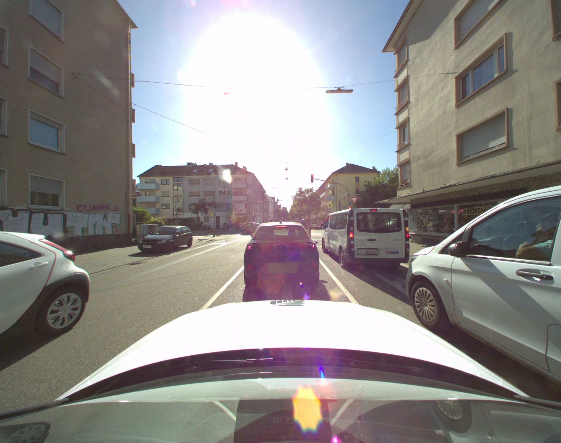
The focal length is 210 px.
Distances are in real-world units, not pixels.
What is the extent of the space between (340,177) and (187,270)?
145ft

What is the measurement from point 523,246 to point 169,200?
54.0 metres

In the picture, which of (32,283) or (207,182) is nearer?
(32,283)

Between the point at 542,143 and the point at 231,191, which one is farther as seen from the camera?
the point at 231,191

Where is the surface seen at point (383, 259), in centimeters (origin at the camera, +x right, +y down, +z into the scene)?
(289, 112, 612)

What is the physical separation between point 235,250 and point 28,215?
8.75 m

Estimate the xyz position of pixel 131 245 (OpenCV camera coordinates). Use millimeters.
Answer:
(-10581, 1741, 14500)

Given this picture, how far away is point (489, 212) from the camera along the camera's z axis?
2288mm

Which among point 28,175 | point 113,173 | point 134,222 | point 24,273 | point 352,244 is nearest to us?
point 24,273

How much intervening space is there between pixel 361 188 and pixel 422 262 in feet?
153

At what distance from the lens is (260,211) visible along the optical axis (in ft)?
205

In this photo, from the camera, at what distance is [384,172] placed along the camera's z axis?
48354mm

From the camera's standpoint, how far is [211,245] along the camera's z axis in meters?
14.7

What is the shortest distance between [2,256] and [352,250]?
6576 millimetres

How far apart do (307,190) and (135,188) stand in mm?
44786

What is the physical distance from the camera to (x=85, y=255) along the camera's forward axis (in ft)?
11.5

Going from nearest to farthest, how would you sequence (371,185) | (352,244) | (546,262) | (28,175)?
(546,262) < (352,244) < (28,175) < (371,185)

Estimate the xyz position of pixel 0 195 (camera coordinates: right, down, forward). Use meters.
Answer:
(-11.07, -0.97, 8.17)

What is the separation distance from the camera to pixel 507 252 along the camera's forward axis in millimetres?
2071

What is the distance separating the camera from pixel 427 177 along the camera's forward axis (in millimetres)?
12281

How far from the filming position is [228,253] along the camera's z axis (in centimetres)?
1051

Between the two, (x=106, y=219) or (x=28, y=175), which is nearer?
(x=28, y=175)

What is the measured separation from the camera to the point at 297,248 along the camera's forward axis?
4.69 m
